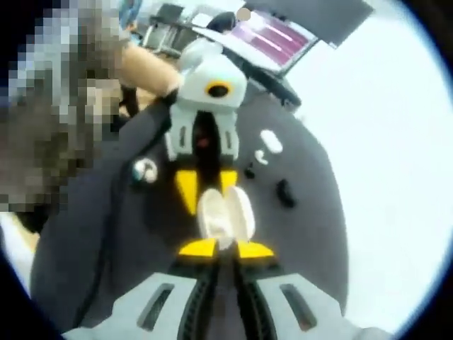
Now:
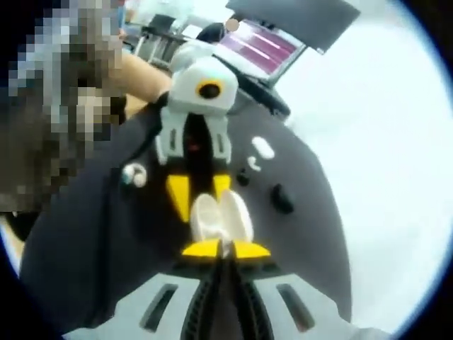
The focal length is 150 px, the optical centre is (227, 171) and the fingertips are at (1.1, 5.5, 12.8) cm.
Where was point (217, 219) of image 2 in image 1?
[222, 214]
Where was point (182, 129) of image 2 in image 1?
[192, 126]
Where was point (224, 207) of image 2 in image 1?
[229, 203]
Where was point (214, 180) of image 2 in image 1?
[221, 175]
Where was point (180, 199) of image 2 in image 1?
[188, 194]
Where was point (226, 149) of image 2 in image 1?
[234, 145]
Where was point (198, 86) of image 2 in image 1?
[207, 87]
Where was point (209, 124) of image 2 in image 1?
[217, 121]
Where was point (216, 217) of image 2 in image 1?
[221, 213]
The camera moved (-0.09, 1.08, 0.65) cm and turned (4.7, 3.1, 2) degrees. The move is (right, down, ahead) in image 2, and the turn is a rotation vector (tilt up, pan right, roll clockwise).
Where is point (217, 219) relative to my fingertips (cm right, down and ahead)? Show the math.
Same point in image 1: (222, 214)
Lens distortion: small
Corrected for the turn = (222, 214) rotated by (-4.7, -3.1, -2) degrees = (215, 228)
Parallax in y = 228 - 219 = 9 px, too small to triangulate
Depth by eye ~ 14.0 cm
Right of the camera = (x - centre x) * depth / focal length = (217 - 227) * 14.0 / 150 = -0.9 cm
Down from the camera = (y - centre y) * depth / focal length = (219 - 171) * 14.0 / 150 = 4.5 cm
From the fingertips = (right, down, depth) - fingertips = (-0.9, 4.5, 14.0) - (1.1, 5.5, 12.8) = (-2.0, -1.0, 1.2) cm
Would the fingertips close on that exact spot? maybe
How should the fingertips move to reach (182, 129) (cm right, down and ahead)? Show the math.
Same point in image 1: (192, 126)
Lens distortion: small
Corrected for the turn = (192, 126) rotated by (-4.7, -3.1, -2) degrees = (183, 140)
Parallax in y = 140 - 129 = 11 px
Pixels from centre = 140 - 171 = -31 px
Depth = (focal length * move down - pixels from centre * move ahead) / parallax = (150 * 1.08 - (-31) * 0.65) / 11 = (162 - (-20.15)) / 11 = 182.15 / 11 = 16.6 cm
Right of the camera ~ -5.2 cm
Down from the camera ~ -5.0 cm
From the fingertips = (right, down, depth) - fingertips = (-5.2, -5.0, 16.6) - (1.1, 5.5, 12.8) = (-6.3, -10.5, 3.8) cm
Would the fingertips close on that exact spot? no
